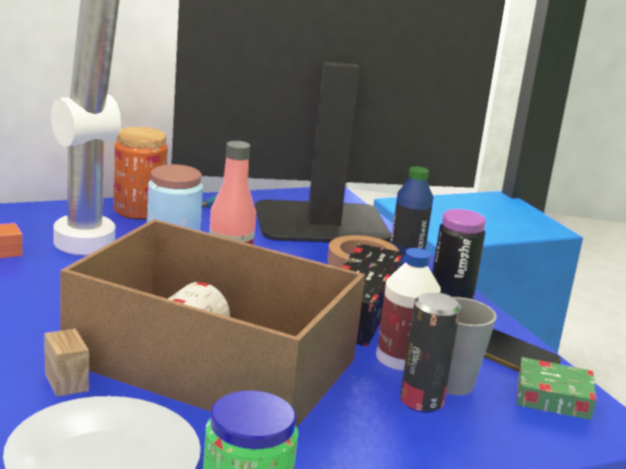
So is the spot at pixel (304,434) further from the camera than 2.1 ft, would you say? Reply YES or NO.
YES
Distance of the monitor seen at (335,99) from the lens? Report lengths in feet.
About 5.0 ft
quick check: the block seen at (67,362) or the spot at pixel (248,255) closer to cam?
The block seen at (67,362)
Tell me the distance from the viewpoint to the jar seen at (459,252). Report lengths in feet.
About 4.4 ft
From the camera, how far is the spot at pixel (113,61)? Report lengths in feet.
About 5.2 ft
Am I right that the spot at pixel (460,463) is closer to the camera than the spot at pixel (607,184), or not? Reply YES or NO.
YES
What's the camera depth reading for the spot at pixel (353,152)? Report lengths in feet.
About 5.3 ft
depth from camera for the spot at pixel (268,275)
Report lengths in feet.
About 4.0 ft
